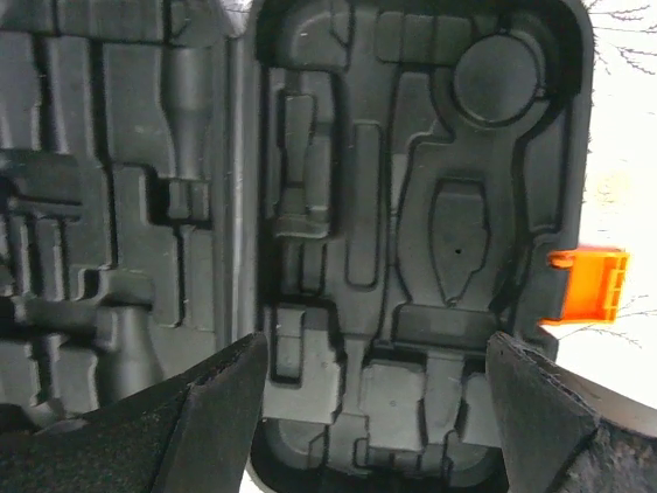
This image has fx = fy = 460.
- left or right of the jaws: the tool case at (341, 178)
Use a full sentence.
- Measured against the claw, the tool case at (341, 178) lies left.
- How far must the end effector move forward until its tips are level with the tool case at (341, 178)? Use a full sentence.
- Along where the gripper points, the separation between its tips and the tool case at (341, 178) is 0.093 m.
